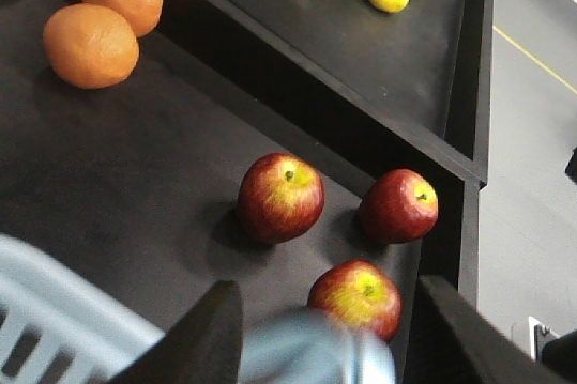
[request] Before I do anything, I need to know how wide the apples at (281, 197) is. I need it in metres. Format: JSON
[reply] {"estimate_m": 0.073}
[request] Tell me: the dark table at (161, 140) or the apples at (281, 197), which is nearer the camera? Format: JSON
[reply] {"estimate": "apples"}
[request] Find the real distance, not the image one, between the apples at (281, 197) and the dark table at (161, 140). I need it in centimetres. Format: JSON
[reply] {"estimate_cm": 15.0}
